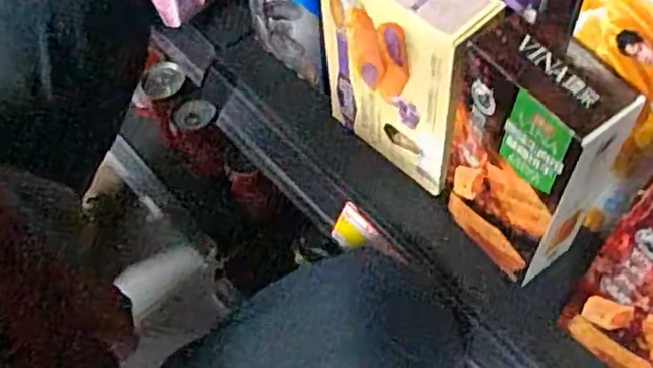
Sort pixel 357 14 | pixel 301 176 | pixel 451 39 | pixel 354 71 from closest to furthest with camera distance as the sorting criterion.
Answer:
pixel 451 39 < pixel 357 14 < pixel 354 71 < pixel 301 176

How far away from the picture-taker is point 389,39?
0.44m

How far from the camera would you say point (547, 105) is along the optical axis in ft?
1.17

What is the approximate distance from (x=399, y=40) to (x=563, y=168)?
0.447 feet

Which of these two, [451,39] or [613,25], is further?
[451,39]

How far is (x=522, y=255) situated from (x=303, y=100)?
0.808 ft

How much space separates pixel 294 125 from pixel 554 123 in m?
0.29

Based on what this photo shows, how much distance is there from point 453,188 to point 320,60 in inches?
6.56

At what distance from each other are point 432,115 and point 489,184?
0.06 meters

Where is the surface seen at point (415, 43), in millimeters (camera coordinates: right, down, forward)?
(57, -89, 428)

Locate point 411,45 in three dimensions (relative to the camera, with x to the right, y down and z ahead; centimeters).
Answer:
(5.5, -8.9, 43.2)

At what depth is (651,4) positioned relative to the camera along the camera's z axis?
0.34 meters

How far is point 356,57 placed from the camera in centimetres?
49.0

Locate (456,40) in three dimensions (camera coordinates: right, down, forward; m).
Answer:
(0.079, -0.087, 0.406)

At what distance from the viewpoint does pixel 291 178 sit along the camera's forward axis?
59.4 centimetres

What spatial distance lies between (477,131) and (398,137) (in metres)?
0.11

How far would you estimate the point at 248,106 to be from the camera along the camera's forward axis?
61.5cm

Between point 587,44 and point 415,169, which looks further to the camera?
point 415,169

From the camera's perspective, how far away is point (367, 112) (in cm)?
53.5

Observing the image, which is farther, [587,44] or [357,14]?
[357,14]

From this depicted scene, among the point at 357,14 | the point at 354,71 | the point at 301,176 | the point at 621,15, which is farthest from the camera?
the point at 301,176

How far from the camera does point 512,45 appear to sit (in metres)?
0.38

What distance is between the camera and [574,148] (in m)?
0.35
